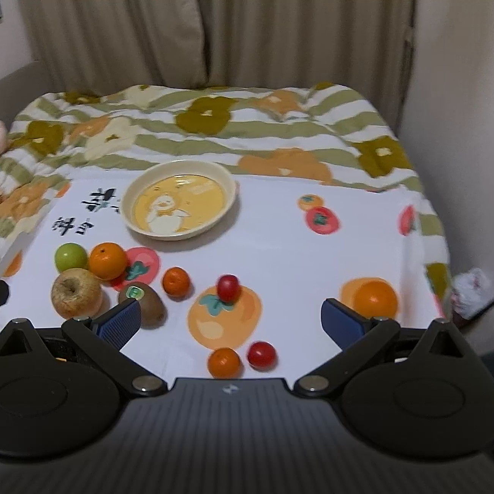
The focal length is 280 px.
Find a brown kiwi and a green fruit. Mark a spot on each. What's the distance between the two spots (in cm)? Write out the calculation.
Brown kiwi: at (151, 306), depth ≈ 33.1 cm
Green fruit: at (71, 256), depth ≈ 37.4 cm
Gap in the image plane ≈ 14.9 cm
Depth gap = 37.4 − 33.1 = 4.3 cm
Distance = √(gap in the image plane² + depth gap²) = √(14.9² + 4.3²) = 15.5 cm
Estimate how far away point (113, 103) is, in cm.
137.4
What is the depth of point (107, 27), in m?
1.12
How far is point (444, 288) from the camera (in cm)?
54.2
